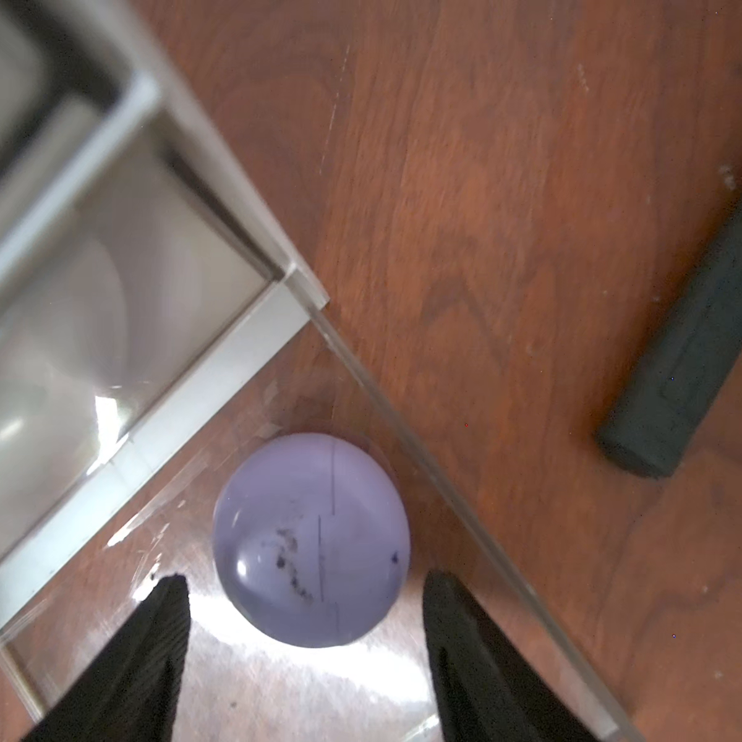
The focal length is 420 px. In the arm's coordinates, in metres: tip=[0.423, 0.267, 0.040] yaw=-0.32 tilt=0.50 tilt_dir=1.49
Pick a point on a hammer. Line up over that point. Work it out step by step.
Hammer: pixel (724, 277)
Where the gripper would land: (316, 590)
Offset right in the picture ≈ 0.097 m
Offset up in the picture ≈ 0.070 m
Picture right, in the arm's axes = (cos(yaw), sin(yaw)) = (cos(-0.32), sin(-0.32)) = (0.949, -0.315)
Picture up, in the arm's axes = (-sin(yaw), cos(yaw)) = (0.315, 0.949)
Move = offset right × picture right + offset up × picture up = 0.097 × (0.949, -0.315) + 0.070 × (0.315, 0.949) = (0.114, 0.036) m
Goal = tip + move = (0.423, 0.267) + (0.114, 0.036) = (0.537, 0.303) m
Distance to move = √(0.114² + 0.036²) = 0.120 m
Lined up to begin with (within 0.02 m)? 0.120 ≥ 0.02, so no
